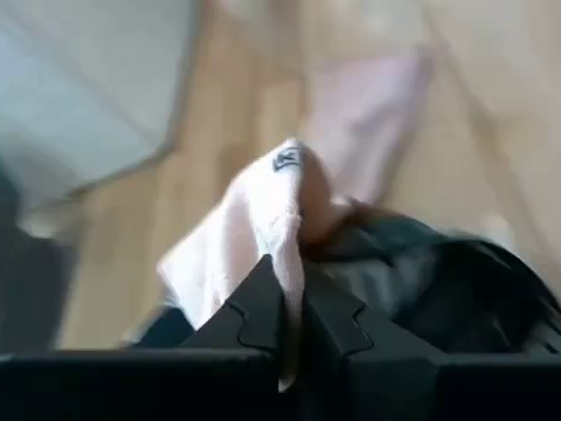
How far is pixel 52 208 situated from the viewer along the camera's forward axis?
404 mm

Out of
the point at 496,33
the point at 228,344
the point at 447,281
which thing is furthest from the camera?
the point at 496,33

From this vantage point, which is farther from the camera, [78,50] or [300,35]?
[300,35]

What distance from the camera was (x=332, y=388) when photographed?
66 millimetres

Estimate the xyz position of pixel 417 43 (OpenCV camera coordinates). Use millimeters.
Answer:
(100, -122, 285)

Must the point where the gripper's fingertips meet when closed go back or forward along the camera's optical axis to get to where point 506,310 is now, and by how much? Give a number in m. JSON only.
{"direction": "forward", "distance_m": 0.049}

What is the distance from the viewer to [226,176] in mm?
306

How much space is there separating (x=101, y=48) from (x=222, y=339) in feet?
1.03

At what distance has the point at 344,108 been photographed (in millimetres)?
287

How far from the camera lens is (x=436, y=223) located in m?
0.21

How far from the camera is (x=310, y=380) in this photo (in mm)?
81

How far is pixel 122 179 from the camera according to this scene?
1.225 feet

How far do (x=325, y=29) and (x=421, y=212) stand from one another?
206 millimetres

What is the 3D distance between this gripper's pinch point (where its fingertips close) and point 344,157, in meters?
0.17

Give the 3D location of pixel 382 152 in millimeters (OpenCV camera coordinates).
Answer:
(66, -38, 252)

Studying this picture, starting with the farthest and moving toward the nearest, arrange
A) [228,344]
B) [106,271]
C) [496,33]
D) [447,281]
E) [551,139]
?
[106,271], [496,33], [551,139], [447,281], [228,344]

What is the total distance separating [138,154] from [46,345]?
0.595 feet

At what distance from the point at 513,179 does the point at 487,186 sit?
1.2 cm

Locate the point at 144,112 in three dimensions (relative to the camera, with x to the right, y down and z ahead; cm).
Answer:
(-12.3, -8.8, 33.2)

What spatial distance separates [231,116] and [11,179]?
216 mm

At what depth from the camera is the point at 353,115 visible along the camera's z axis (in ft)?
0.92

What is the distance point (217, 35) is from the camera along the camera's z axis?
16.72 inches

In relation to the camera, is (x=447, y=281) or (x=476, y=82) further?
(x=476, y=82)

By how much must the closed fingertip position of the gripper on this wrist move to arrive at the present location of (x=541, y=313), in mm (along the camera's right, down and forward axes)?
(102, 21, 47)

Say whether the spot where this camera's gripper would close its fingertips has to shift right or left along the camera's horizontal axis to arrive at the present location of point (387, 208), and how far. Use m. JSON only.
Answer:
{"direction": "right", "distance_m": 0.061}

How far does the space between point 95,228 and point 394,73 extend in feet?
0.97

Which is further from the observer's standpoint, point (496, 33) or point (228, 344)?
point (496, 33)
